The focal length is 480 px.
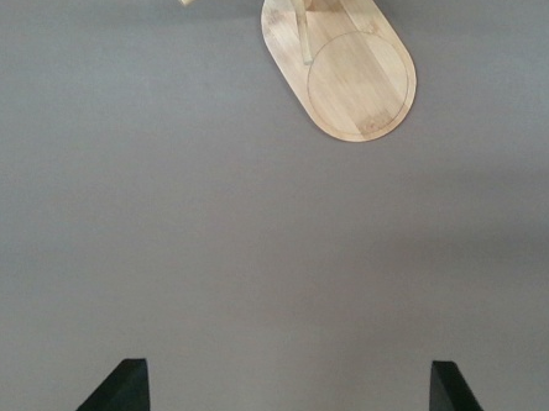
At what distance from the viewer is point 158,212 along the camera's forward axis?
2.070ft

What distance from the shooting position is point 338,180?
597 mm

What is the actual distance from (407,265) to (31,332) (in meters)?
0.517

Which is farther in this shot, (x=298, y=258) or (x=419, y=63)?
(x=298, y=258)

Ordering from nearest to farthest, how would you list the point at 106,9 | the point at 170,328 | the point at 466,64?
the point at 466,64 < the point at 106,9 < the point at 170,328

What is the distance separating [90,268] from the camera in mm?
656

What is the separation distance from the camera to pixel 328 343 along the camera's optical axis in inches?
25.16

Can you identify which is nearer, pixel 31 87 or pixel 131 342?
pixel 31 87

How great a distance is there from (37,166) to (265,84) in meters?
0.309

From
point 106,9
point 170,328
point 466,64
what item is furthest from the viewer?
point 170,328

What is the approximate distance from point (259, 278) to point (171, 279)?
0.382ft

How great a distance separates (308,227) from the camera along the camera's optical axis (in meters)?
0.613

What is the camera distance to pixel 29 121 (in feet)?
2.058

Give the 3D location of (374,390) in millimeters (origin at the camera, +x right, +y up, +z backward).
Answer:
(137, -255, -645)

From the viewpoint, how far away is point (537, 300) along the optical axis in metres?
0.597

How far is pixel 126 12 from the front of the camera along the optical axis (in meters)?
0.589

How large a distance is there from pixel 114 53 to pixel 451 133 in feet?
1.387

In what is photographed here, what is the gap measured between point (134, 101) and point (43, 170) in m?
0.150

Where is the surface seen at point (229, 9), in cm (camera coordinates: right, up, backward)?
(-5.2, 23.3, -57.5)

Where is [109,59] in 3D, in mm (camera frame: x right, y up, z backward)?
(-199, 177, -602)

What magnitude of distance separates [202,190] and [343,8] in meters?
0.280

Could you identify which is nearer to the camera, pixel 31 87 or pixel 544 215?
pixel 544 215

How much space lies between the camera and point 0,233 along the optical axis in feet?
2.165
